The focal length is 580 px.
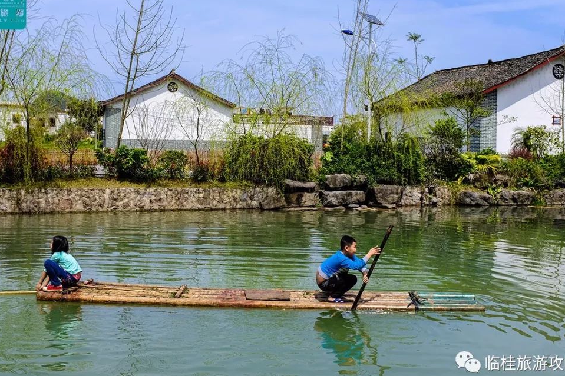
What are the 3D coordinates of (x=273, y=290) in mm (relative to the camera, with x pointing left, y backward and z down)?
(134, -8224, 1455)

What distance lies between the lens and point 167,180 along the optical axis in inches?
872

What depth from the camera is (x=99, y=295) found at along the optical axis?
796cm

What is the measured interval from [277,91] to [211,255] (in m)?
12.1

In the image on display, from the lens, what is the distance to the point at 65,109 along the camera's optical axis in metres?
24.5

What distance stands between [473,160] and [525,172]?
2306 mm

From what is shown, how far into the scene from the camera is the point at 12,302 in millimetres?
8150

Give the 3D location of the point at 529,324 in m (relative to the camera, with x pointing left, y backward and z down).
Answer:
(-3.26, -7.63, 1.80)

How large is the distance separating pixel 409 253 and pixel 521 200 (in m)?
13.7

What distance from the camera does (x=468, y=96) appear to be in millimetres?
25879

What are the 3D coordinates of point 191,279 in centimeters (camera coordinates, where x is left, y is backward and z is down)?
(155, -987, 156)

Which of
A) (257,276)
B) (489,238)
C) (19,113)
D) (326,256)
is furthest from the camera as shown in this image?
(19,113)

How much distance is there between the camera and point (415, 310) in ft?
25.4

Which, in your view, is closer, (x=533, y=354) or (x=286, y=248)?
(x=533, y=354)

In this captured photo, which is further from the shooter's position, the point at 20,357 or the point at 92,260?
the point at 92,260

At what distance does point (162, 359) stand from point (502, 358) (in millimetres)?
3747

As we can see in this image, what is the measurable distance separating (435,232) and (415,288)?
708 centimetres

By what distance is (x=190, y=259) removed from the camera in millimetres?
11608

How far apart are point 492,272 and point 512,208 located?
44.7 feet

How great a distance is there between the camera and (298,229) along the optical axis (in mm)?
16377

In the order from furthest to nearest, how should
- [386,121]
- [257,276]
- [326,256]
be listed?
1. [386,121]
2. [326,256]
3. [257,276]

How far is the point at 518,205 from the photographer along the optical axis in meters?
24.1

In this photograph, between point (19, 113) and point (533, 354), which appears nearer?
point (533, 354)
